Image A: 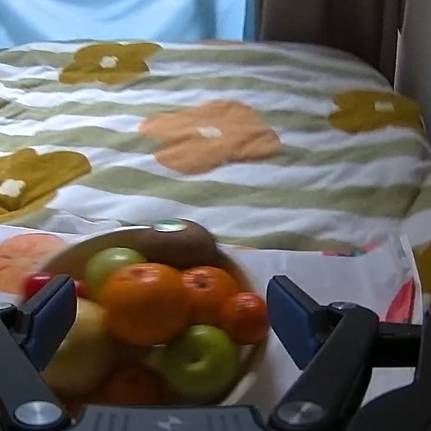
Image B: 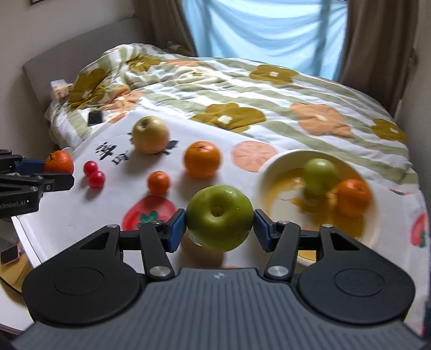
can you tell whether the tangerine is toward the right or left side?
right

